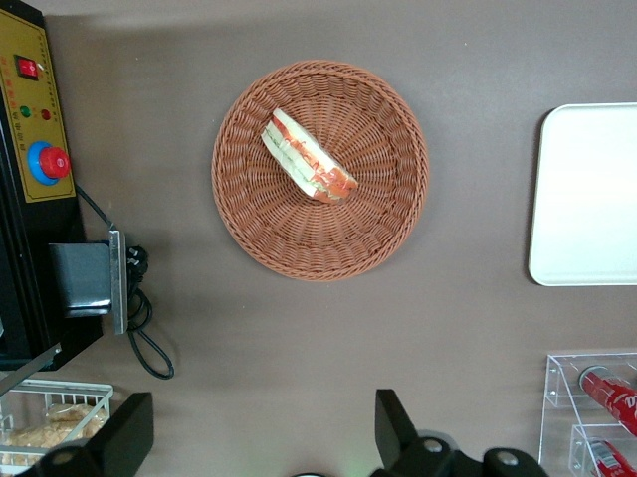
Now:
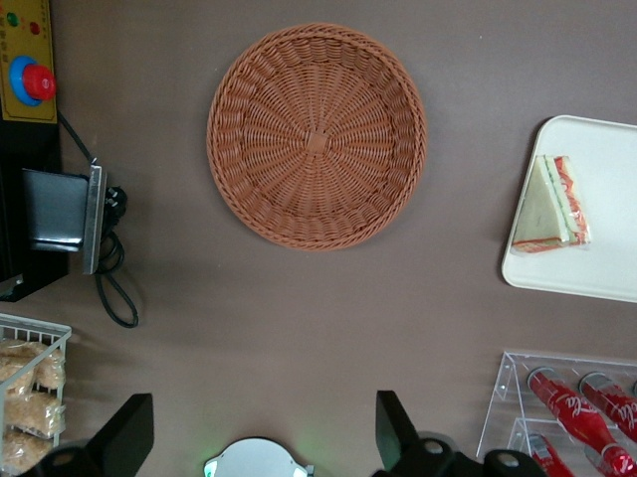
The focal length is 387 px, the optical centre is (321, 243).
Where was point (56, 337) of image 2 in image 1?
[99, 397]
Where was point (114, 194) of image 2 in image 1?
[135, 253]
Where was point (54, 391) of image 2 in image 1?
hidden
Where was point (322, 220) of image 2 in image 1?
[337, 248]
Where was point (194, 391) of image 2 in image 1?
[237, 434]
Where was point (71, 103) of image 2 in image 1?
[86, 175]
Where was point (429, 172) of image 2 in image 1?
[436, 184]
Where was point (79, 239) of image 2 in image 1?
[108, 301]
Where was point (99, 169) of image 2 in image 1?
[117, 233]
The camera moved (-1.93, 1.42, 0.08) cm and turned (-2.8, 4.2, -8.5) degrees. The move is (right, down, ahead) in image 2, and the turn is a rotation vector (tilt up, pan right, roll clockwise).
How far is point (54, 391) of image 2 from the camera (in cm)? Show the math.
Same point in image 1: hidden, so can't triangulate
Depth ≈ 65.9 cm
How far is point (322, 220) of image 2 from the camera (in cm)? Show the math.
Same point in image 1: (337, 248)
Lens distortion: small
Corrected for the turn = (337, 248) rotated by (2.8, -4.2, 8.5) degrees = (309, 229)
Disparity in x = 309 - 322 = -13 px
Pixels from centre = 309 - 321 = -12 px
Depth = (focal length * move right - pixels from centre * move ahead) / disparity = (387 * (-1.93) - (-12) * 0.08) / (-13) = (-746.91 - (-0.96)) / (-13) = -745.95 / (-13) = 57.4 cm
